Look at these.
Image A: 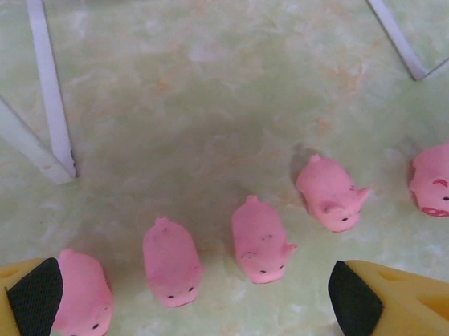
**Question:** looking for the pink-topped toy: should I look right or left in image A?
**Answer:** right

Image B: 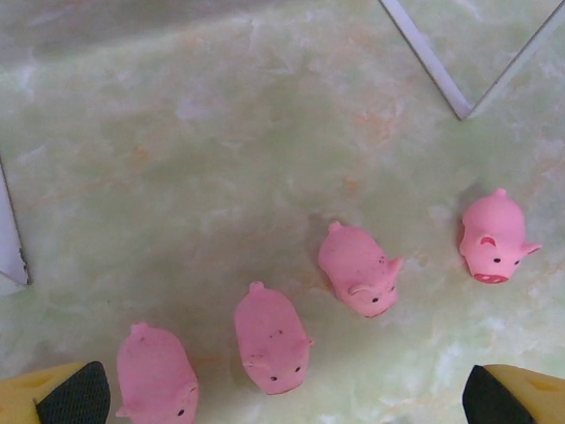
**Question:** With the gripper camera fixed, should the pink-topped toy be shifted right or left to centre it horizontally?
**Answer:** left

